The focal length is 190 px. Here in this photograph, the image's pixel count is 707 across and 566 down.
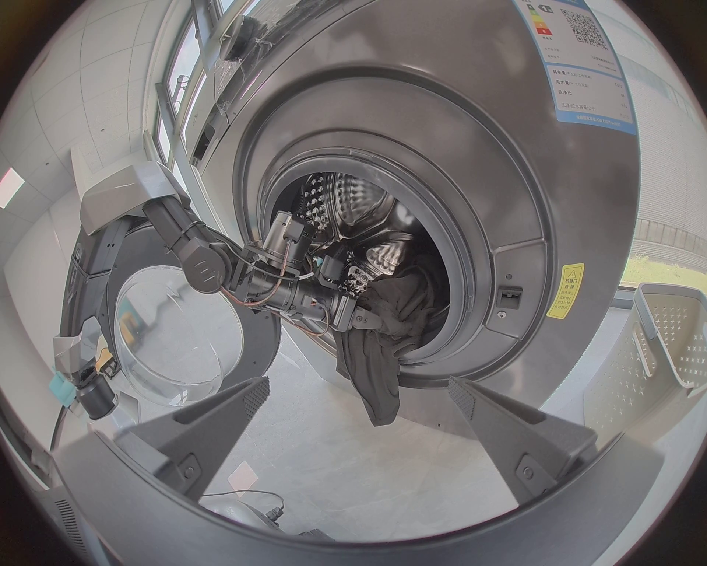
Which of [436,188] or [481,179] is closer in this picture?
[481,179]

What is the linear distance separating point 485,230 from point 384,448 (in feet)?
1.822

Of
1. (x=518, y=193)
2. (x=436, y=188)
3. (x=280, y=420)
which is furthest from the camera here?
(x=280, y=420)

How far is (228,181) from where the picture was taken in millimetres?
251

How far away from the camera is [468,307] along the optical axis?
0.170m

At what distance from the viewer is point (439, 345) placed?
0.731 ft

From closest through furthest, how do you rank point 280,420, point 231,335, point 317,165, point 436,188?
point 436,188 → point 317,165 → point 231,335 → point 280,420

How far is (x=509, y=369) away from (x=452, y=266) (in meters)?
0.151

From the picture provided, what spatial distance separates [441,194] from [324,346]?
1.291ft

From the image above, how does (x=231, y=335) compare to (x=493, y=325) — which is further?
(x=231, y=335)

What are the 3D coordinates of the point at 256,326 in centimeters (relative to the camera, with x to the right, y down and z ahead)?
(-20.3, 9.1, 36.5)

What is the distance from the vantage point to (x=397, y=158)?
0.425ft

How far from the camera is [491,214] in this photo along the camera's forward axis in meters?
0.116

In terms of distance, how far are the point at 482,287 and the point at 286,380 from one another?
772 millimetres

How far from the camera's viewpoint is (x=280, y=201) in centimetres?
23.7

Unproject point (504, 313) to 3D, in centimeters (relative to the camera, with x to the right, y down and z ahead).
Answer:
(14.1, 2.9, 15.1)

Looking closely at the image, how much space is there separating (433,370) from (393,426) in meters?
0.322

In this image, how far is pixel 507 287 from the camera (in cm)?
13.8

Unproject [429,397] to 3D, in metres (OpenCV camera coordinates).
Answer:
(0.142, 0.217, 0.314)

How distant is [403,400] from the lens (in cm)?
38.5

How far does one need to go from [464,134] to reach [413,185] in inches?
2.07

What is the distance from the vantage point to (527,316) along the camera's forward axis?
13.5cm

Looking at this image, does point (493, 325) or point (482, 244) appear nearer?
point (482, 244)
